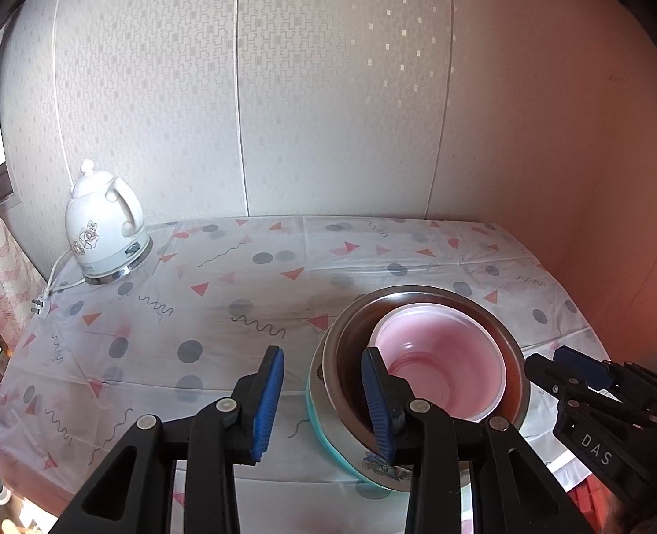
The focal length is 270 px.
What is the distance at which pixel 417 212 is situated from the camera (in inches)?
23.19

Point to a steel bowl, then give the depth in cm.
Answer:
(394, 293), 24.7 cm

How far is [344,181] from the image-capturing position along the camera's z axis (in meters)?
0.516

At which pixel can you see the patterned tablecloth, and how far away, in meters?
(235, 283), 0.354 meters

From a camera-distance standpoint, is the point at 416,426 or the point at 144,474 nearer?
the point at 144,474

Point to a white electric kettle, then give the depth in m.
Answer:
(103, 226), 0.302 m

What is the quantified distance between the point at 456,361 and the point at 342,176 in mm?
400

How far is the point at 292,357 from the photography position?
269mm

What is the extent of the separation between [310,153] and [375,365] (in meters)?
0.448

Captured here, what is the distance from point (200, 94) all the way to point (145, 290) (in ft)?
1.102

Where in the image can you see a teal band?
[326,442]

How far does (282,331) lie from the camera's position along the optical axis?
296 mm

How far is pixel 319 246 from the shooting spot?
1.430ft

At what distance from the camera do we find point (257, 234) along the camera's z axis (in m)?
0.461

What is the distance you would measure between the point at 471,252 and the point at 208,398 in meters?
0.471

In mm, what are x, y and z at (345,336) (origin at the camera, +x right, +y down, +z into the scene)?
(14, 55, 209)

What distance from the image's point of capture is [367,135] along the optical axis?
466 mm

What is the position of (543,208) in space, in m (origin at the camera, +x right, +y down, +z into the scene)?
(0.680, -0.196, 0.642)

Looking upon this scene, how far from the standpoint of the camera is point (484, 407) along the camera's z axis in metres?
0.154

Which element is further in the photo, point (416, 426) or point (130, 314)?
point (130, 314)

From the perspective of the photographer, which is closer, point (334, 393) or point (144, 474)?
point (144, 474)

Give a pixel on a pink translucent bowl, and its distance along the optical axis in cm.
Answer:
[447,363], 22.9 cm
